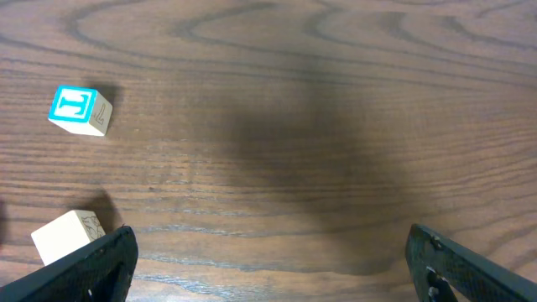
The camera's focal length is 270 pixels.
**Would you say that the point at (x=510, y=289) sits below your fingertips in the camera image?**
Yes.

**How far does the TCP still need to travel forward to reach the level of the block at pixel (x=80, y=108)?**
13.3cm.

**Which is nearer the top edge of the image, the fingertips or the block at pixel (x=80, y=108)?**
The block at pixel (x=80, y=108).

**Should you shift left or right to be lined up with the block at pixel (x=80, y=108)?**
Left.

